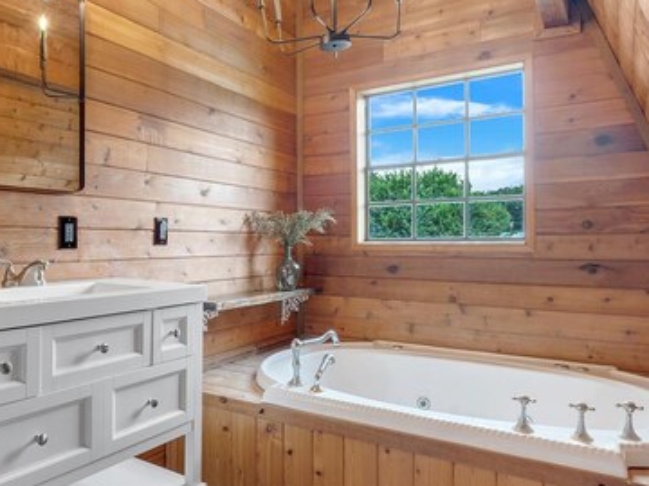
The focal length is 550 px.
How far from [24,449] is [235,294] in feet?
5.29

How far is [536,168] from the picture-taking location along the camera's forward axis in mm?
2803

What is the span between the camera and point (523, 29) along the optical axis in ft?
9.21

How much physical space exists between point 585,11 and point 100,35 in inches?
83.4

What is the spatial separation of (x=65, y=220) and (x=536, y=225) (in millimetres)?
2142

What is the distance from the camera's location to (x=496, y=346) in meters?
2.88

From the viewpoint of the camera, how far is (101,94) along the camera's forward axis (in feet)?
6.73

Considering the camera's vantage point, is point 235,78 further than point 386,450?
Yes

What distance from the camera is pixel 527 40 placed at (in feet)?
9.19

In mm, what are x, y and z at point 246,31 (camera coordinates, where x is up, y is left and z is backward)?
(1142, 435, -2929)

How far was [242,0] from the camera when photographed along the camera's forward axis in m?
2.92

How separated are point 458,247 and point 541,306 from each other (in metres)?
0.47

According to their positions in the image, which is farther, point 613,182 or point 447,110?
point 447,110

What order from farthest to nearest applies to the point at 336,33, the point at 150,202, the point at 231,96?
the point at 231,96, the point at 150,202, the point at 336,33

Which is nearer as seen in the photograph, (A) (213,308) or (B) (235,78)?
(A) (213,308)

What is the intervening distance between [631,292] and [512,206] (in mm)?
644

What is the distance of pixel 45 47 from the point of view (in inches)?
71.4

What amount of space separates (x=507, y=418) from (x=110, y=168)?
207cm

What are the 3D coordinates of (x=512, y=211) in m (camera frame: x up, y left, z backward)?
(0.16, -0.92, -2.96)

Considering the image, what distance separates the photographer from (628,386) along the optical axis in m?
2.45

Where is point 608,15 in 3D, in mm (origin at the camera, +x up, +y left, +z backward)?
(842, -1024, -2230)

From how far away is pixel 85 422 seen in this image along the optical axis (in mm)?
1418

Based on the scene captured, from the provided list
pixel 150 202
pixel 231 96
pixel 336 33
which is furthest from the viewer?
pixel 231 96
